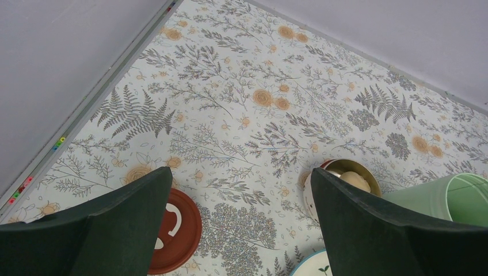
The sideways direction that takes the gripper away from the cream-lidded bowl at (336, 166) is left.
To come in line with the gripper, the white plate at (314, 265) has to travel across the image to the left.
Sliding the cream-lidded bowl at (336, 166) over to the white plate at (314, 265) would move it in the image in this vertical direction: down.
